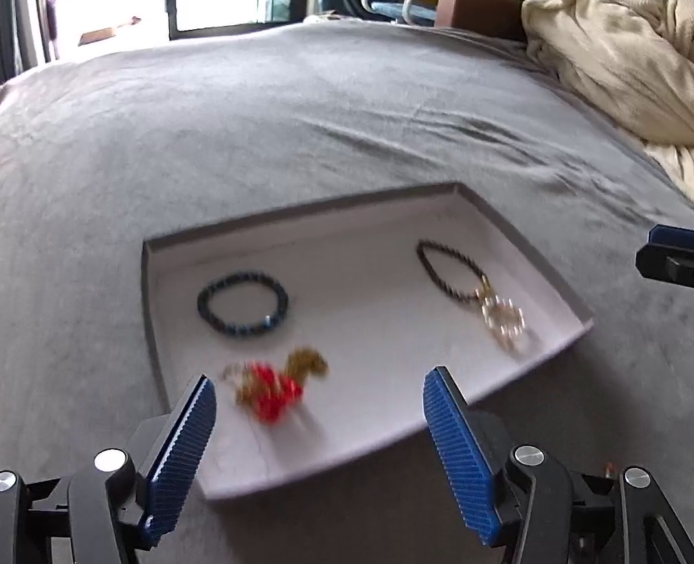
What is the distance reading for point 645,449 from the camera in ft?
0.735

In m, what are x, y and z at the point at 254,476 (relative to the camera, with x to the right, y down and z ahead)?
(-0.048, 0.104, 0.191)

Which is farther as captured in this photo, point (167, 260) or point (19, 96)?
point (19, 96)

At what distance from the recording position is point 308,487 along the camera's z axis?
7.56 inches

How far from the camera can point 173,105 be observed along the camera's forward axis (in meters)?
0.500

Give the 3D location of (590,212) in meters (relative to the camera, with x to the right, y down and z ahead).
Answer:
(0.319, -0.089, 0.445)

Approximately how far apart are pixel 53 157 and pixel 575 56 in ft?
3.954

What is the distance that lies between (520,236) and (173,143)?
39.0 cm

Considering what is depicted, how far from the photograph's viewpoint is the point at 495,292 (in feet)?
1.056

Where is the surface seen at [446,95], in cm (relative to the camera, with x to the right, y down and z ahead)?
(18.4, -33.4, 64.9)

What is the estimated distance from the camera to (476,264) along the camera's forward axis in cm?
34.2

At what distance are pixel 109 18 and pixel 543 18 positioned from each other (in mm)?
2612

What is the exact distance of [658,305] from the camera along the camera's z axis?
1.124ft

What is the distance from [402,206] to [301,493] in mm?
258

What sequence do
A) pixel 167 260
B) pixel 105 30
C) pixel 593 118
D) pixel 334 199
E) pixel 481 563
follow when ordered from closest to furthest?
pixel 481 563 → pixel 167 260 → pixel 334 199 → pixel 593 118 → pixel 105 30

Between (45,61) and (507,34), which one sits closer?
(507,34)

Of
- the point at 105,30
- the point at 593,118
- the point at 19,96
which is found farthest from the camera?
the point at 105,30

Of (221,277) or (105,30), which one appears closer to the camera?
(221,277)

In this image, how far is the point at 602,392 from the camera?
0.850 ft

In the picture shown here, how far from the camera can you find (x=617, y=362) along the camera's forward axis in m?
0.280

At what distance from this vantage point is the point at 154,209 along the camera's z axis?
13.21 inches

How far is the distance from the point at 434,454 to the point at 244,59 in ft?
2.476

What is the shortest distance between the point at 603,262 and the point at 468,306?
8.01 inches
